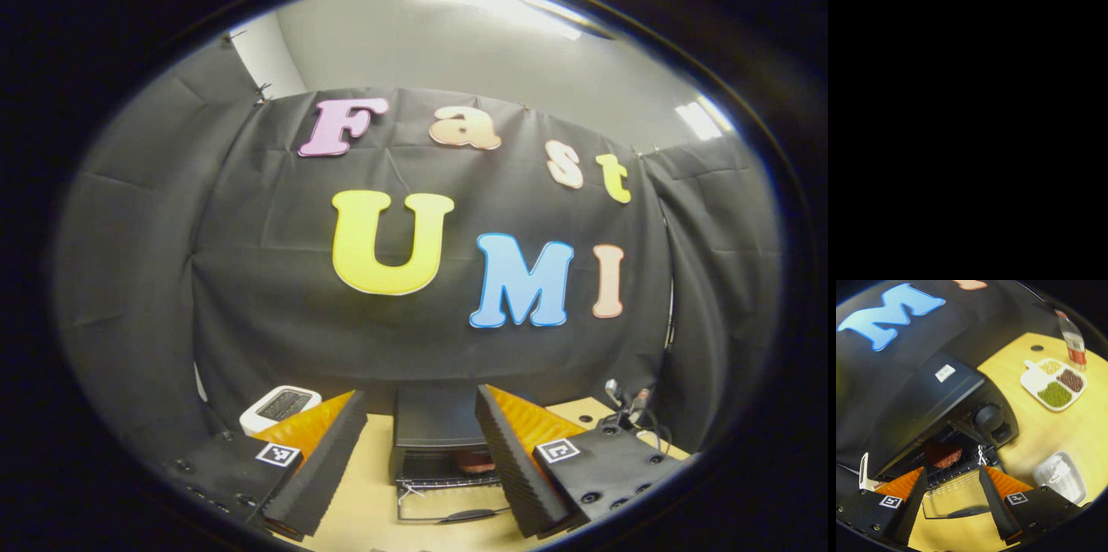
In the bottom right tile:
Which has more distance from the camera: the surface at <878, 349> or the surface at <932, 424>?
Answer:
the surface at <878, 349>
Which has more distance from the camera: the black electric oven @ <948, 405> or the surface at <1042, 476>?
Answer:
the surface at <1042, 476>
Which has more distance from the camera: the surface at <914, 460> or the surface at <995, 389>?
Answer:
the surface at <914, 460>
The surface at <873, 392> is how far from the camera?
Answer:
348 mm
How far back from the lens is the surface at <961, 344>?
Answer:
365 mm
